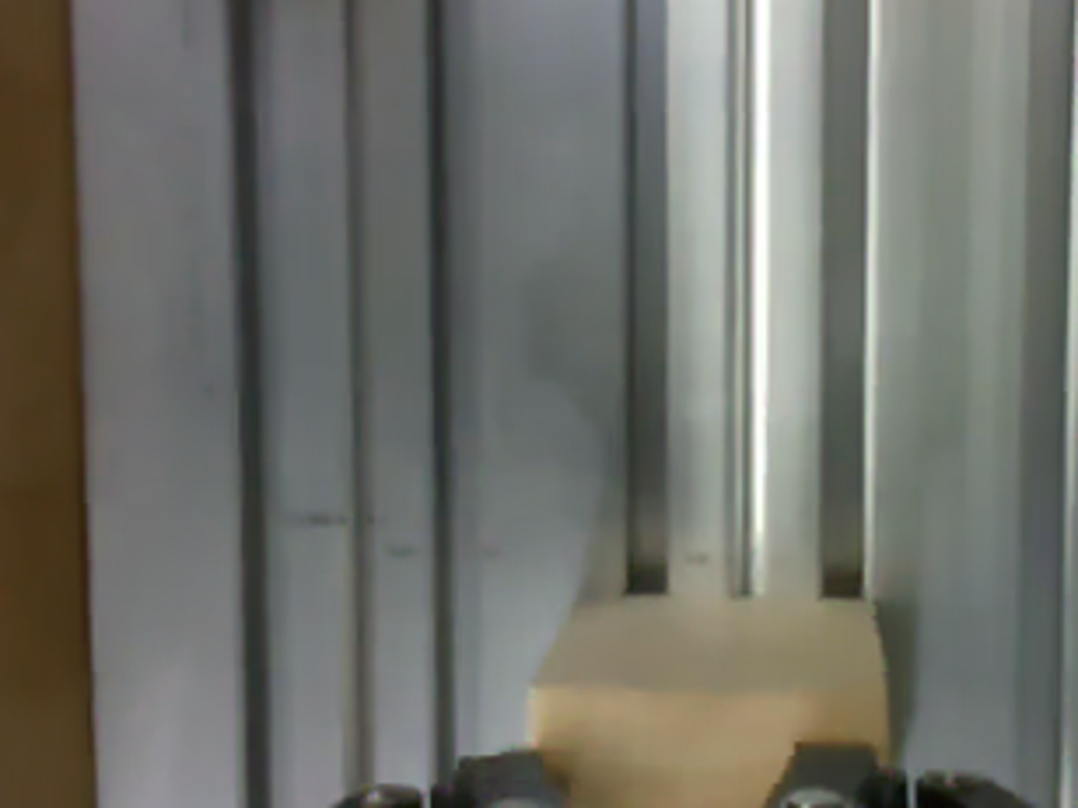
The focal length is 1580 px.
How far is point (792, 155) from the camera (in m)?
0.313
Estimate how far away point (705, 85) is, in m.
0.313
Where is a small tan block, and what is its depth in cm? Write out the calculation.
Pixel: (687, 683)
Opposite edges: (529, 720), (886, 705)
Span in the image = √((886 - 529)² + (720 - 705)²) = 357 px
Real span ≈ 5.8 cm
Distance from the camera = focal length × real span / span in the image = 1580 × 5.8 / 357 = 25.7 cm
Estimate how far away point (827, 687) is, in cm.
26.1
